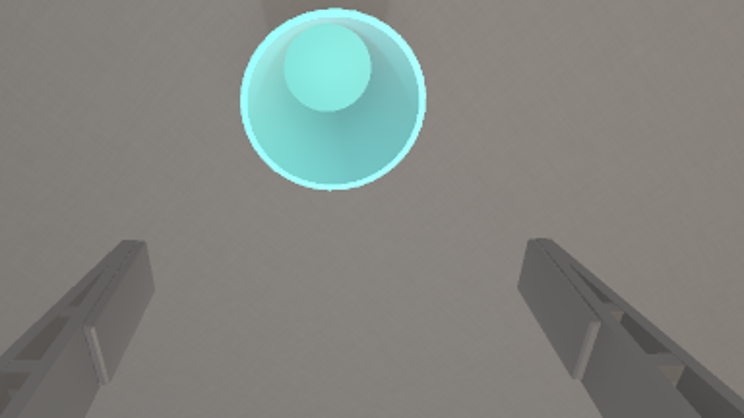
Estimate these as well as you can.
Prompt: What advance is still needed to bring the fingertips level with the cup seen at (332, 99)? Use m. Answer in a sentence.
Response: The cup seen at (332, 99) lies ahead of the gripper tips, along the gripper axis, by 0.202 metres.

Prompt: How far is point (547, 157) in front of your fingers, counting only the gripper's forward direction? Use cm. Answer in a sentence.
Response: Along where the gripper points, the separation between its tips and point (547, 157) is 20.8 centimetres.

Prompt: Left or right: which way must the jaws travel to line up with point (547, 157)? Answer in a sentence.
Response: The lateral correction needed for point (547, 157) is to the right.

